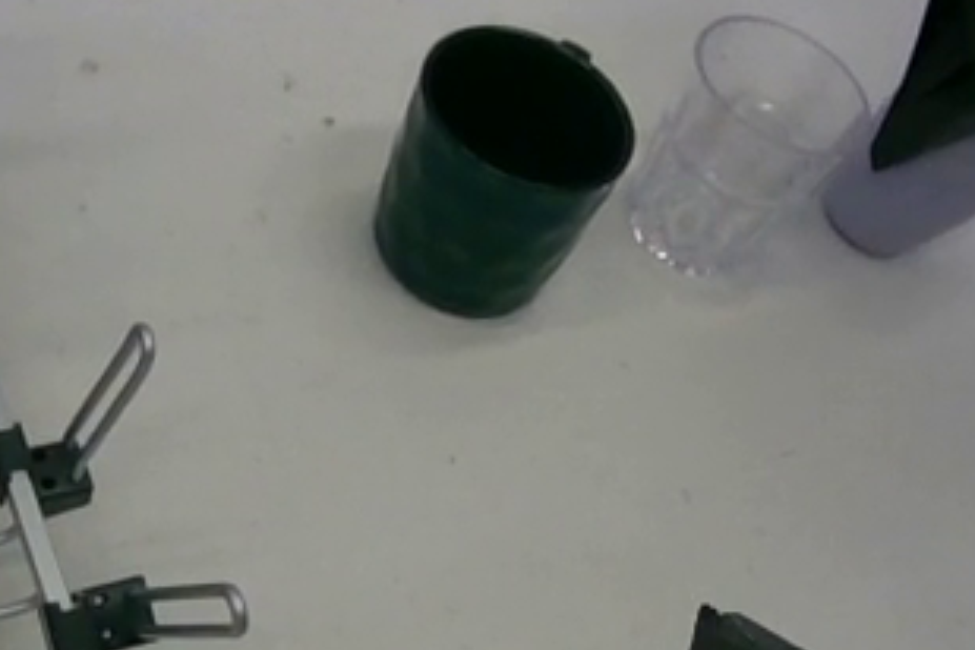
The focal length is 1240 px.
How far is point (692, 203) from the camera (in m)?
0.546
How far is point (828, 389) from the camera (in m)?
0.563
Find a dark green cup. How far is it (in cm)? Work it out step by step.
Position in the image: (522, 137)
Edges: (459, 315), (550, 42)
Size in pixels = √((550 - 459)² + (315 - 42)²) = 288 px
True size ≈ 11.5 cm
Distance = focal length · true size / size in pixels = 1240 · 11.5 / 288 = 49.5 cm
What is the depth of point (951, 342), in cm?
60.4
